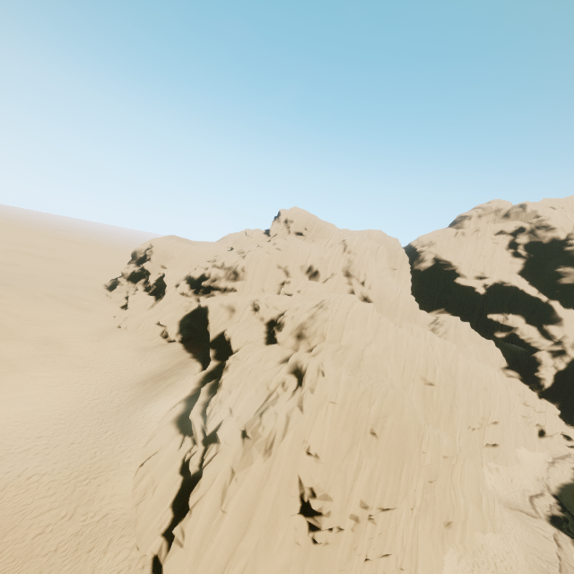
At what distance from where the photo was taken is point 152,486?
57.3 feet

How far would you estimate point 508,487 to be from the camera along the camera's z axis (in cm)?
3069

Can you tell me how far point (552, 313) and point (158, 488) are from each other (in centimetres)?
6027

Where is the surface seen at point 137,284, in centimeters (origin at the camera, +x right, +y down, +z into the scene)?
(-3128, -47, 6012)

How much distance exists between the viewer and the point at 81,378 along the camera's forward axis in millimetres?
27016

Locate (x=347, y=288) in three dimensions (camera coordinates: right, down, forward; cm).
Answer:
(971, 22, 4603)

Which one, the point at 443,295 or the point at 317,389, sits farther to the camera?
the point at 443,295

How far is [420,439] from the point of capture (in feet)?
61.0

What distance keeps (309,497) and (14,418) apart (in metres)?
20.9

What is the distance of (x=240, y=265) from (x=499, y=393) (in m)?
37.4

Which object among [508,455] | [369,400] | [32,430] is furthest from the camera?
[508,455]

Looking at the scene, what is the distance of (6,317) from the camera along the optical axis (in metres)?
31.0

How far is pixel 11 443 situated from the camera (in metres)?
18.3

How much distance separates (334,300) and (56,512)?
2434 cm

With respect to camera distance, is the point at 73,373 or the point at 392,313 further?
the point at 392,313

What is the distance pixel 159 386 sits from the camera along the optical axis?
2688 cm

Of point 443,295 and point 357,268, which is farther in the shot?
point 443,295

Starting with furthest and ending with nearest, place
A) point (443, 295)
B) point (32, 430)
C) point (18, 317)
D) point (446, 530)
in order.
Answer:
point (443, 295)
point (18, 317)
point (446, 530)
point (32, 430)

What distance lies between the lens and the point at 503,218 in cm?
6150

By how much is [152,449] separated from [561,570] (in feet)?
106

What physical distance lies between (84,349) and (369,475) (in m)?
32.0

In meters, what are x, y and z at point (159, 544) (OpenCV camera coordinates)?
(-6.32, 12.75, 14.19)

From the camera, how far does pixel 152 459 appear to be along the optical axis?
18953mm
